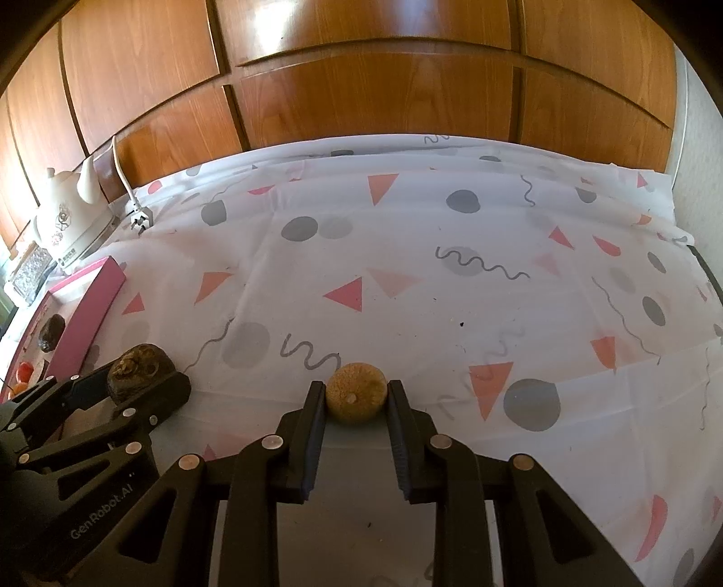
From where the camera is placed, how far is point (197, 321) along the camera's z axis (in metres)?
0.163

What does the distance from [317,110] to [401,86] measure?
114 millimetres

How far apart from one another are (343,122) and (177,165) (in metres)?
0.282

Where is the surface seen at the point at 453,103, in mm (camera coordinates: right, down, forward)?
(126, -272, 263)

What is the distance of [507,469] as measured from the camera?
63mm

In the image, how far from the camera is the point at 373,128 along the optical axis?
12.06 inches

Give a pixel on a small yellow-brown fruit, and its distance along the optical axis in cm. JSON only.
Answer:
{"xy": [356, 398], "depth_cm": 10.5}

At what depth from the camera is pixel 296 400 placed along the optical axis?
0.409 feet

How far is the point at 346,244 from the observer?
0.646 ft

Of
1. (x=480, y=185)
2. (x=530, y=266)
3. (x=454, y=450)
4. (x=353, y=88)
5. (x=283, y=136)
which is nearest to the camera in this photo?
(x=454, y=450)

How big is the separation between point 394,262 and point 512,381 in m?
0.105

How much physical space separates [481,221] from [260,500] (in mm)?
226

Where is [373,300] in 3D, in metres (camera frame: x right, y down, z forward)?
(0.010, -0.008, 0.162)

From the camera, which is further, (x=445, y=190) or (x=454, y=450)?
(x=445, y=190)

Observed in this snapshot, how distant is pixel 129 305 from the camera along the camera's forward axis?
17.9 cm

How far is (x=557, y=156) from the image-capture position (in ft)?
0.862

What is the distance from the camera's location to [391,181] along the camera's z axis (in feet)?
0.683

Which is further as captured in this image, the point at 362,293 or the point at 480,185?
the point at 480,185
